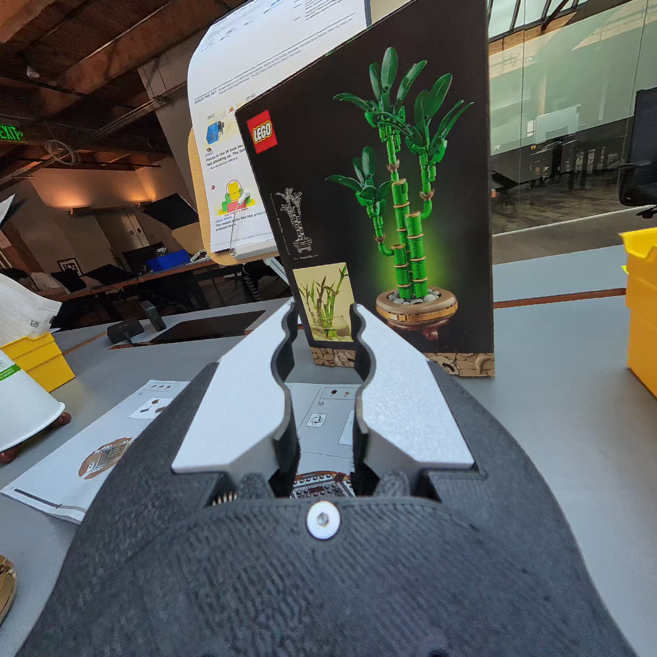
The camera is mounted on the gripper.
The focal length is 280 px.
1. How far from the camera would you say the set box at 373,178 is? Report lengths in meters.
0.210 m
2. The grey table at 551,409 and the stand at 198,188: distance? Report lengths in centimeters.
53.4 cm
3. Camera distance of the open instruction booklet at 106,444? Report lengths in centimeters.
29.9 cm
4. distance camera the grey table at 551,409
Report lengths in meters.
0.201 m
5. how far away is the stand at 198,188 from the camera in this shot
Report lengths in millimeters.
451 mm
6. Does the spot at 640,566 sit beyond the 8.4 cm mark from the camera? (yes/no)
yes
